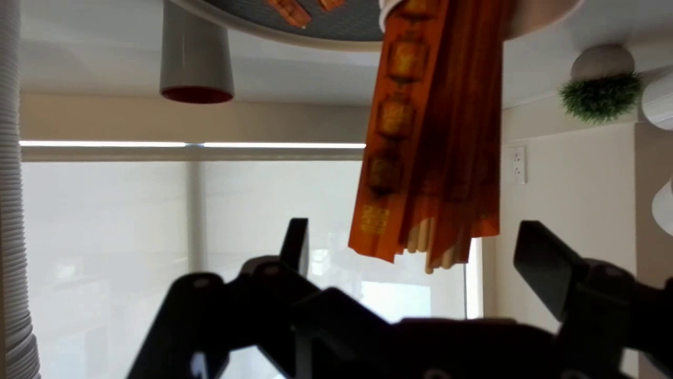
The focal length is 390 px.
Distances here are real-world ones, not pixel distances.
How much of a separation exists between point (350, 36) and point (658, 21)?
0.445 m

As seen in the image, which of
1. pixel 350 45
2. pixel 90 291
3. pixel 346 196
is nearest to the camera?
pixel 350 45

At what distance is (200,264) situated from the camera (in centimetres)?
105.6

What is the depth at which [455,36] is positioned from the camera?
0.574 ft

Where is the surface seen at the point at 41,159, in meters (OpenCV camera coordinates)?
(-0.704, -0.076, 0.914)

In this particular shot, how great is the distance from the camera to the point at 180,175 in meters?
1.025

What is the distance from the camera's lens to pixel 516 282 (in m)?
1.190

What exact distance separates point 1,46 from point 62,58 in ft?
1.266

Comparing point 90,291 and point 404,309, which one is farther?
point 404,309

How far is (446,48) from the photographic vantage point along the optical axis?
0.576ft

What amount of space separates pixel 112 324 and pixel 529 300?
1160 mm

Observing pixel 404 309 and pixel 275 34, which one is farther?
pixel 404 309

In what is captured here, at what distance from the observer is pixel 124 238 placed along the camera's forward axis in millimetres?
989

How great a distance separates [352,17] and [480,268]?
1.040 meters

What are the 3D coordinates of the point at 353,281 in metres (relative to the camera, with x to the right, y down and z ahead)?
(0.046, 0.285, 1.211)

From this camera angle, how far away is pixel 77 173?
95.1 centimetres

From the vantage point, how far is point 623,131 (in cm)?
85.5
